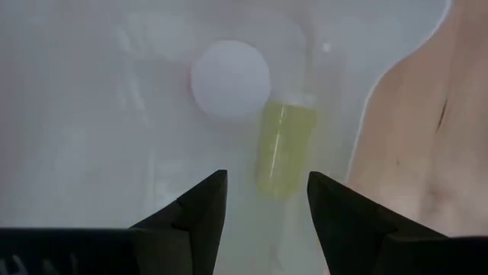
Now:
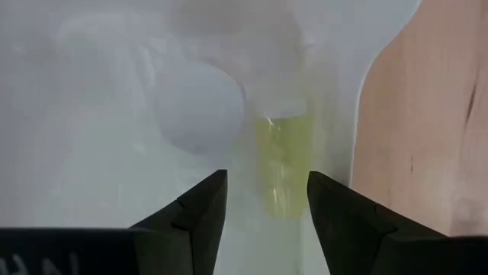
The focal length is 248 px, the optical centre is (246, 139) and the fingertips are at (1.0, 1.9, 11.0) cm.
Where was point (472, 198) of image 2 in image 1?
[437, 192]
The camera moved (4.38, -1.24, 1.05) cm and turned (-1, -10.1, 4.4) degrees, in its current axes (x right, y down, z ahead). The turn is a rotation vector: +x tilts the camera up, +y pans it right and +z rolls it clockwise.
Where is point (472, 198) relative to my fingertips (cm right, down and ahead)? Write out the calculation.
Same point in image 1: (437, 192)
Lens distortion: small
Corrected for the turn = (437, 192) rotated by (1, 10.1, -4.4) degrees = (522, 177)
Shift in x = 522 − 472 = 50 px
Pixels from centre = 522 − 246 = 276 px
Depth = (focal length × move right − pixels from centre × move ahead) / shift = (248 × 4.38 − 276 × 1.05) / 50 = (1086.24 − 289.8) / 50 = 796.44 / 50 = 15.9 cm
Right of the camera ≈ 14.7 cm
Down from the camera ≈ 3.9 cm
From the fingertips = (right, down, depth) − fingertips = (14.7, 3.9, 15.9) − (1.0, 1.9, 11.0) = (13.7, 2.0, 4.9) cm
Would the fingertips close on that exact spot? no
